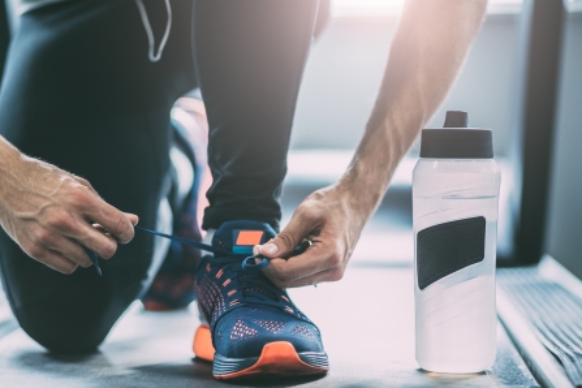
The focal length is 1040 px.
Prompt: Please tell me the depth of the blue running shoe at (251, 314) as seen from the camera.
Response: 1.023 metres

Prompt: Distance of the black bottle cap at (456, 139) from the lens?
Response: 0.995 metres

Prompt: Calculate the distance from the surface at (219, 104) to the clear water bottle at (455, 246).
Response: 0.295 metres

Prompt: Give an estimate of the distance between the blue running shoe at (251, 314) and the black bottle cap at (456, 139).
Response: 0.260 metres

